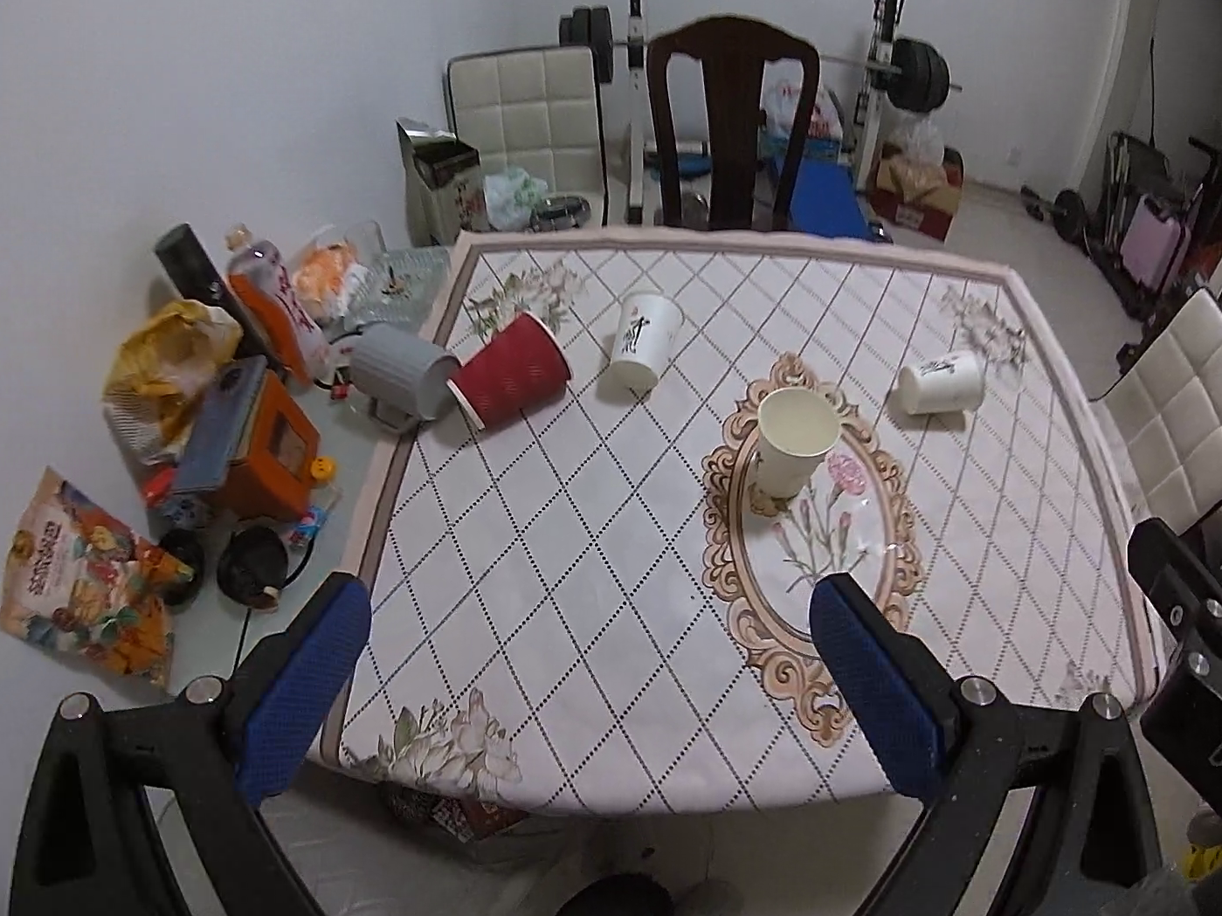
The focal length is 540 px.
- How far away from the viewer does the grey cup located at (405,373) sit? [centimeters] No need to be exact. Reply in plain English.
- The grey cup located at (405,373) lies at roughly 52 centimeters from the camera.
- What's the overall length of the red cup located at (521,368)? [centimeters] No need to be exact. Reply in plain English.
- At full length, the red cup located at (521,368) measures close to 11 centimeters.
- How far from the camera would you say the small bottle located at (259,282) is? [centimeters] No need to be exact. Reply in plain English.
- In camera coordinates, the small bottle located at (259,282) has a depth of 50 centimeters.
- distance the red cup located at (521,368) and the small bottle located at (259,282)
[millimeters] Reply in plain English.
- Measured point to point, the red cup located at (521,368) and the small bottle located at (259,282) are 313 millimeters apart.
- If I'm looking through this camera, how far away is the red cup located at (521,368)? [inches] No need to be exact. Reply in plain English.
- The distance from the camera to the red cup located at (521,368) is 21 inches.
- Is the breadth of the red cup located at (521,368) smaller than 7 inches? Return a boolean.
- true
